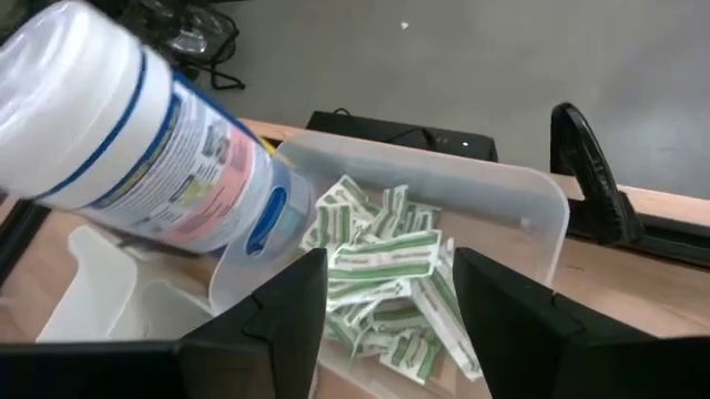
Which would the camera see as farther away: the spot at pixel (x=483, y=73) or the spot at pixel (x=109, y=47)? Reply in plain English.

Farther: the spot at pixel (x=483, y=73)

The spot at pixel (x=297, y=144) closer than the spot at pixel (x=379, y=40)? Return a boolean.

true

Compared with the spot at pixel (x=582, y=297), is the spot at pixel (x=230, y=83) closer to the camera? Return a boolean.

false

